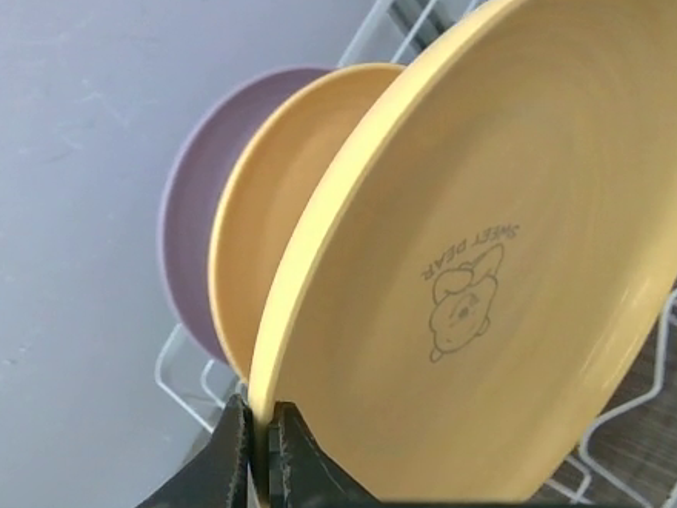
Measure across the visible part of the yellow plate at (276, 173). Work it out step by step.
Real size: about 13.6 cm
Edge pixels: (214, 325), (342, 69)
Size in the image = sqrt((342 - 214)^2 + (325 - 69)^2) = 286 px
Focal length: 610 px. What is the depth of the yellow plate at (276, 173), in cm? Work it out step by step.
Distance = focal length * real size / size in the image = 610 * 13.6 / 286 = 29.0 cm
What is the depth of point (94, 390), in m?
0.499
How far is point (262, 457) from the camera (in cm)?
10.2
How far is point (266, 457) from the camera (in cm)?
10.2
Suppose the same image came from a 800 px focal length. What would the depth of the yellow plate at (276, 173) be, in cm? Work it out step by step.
Distance = focal length * real size / size in the image = 800 * 13.6 / 286 = 38.0 cm
